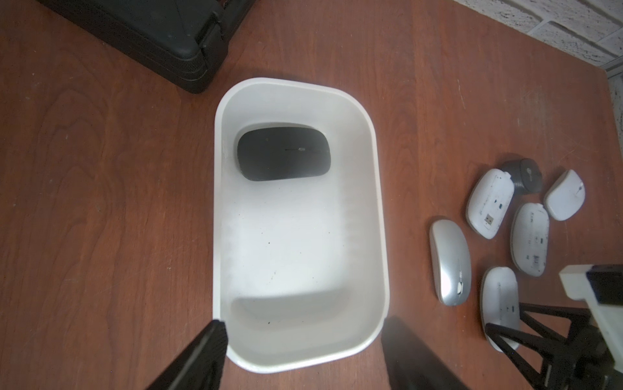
The black case at (174, 34) stays put; if you carried the black mouse at (280, 153) there, would you move it right or left across the image?

left

Tell me: which way should the gripper move sideways to line up with the white mouse at (448, 242), left or right?

right

Based on this camera view, which vertical direction (down or up) decreases the gripper's distance from the black case at (174, 34)?

up

The white storage box at (301, 297) remains still. In the picture, must the black case at (174, 34) travel down or up to get to it?

down

I need the white storage box at (301, 297) at the white mouse at (448, 242). Do I move it left or right in the picture?

right

